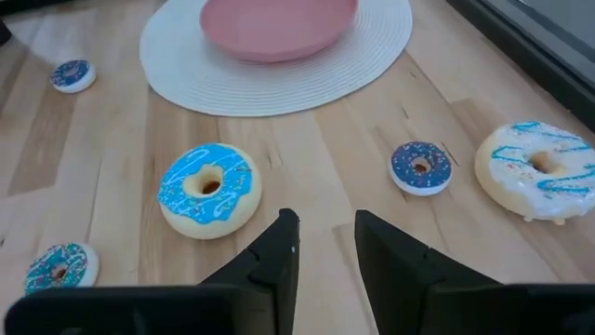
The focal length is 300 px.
Is the blue-iced donut at (420, 167) narrow enough to grasp if the fingers open to 2.1 centimetres? no
Is the blue-iced donut at (420, 167) sitting left or right of the small teal donut at (65, 257) in the photo? right
Which lateral direction should the blue donut at (207, 208) be displaced in so that it is horizontally centred in the frame, the camera remaining stationary? right
Compared to the small teal donut at (65, 257), is the blue-iced donut at (420, 167) down or up on screen? up
